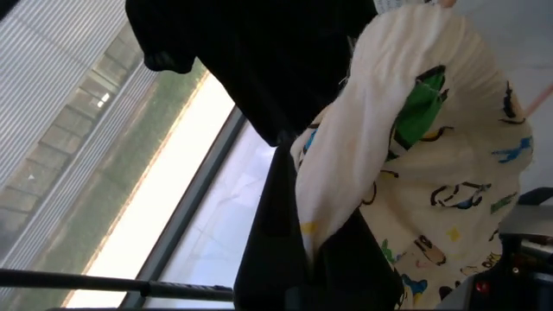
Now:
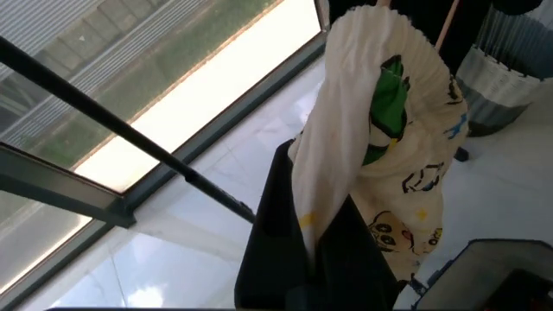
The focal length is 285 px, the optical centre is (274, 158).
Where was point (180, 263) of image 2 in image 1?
out of view
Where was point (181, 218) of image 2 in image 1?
out of view
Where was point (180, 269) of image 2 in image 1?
out of view
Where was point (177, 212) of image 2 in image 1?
out of view
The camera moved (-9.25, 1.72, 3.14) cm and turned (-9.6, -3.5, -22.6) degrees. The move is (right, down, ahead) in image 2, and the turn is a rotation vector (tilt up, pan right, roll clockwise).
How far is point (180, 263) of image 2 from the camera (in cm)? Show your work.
Match in image 1: out of view, so can't triangulate
Depth ≈ 105.9 cm
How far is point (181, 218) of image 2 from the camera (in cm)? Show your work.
Match in image 1: out of view, so can't triangulate
Depth ≈ 113.8 cm
